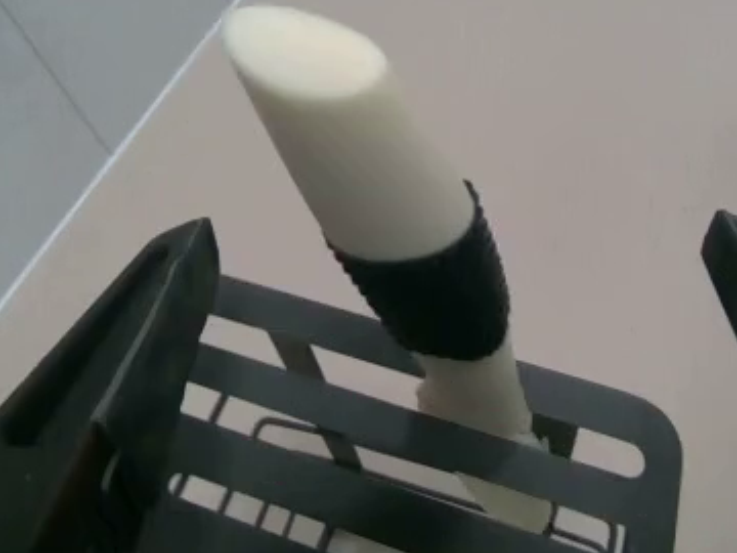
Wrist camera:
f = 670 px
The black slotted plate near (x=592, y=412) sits 14 centimeters from the camera.
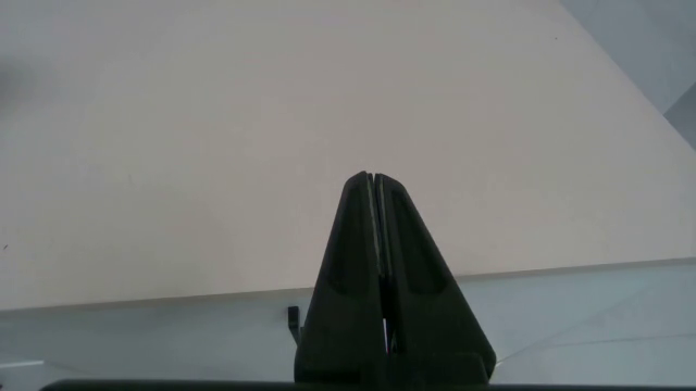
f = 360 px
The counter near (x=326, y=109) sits 42 centimeters from the camera.
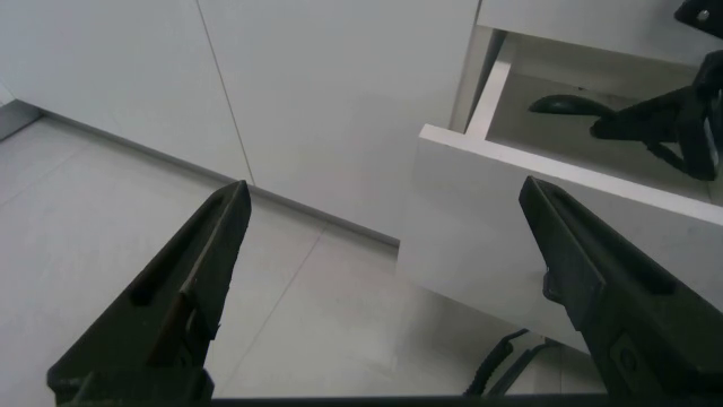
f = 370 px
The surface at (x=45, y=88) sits 90 centimeters from the camera.
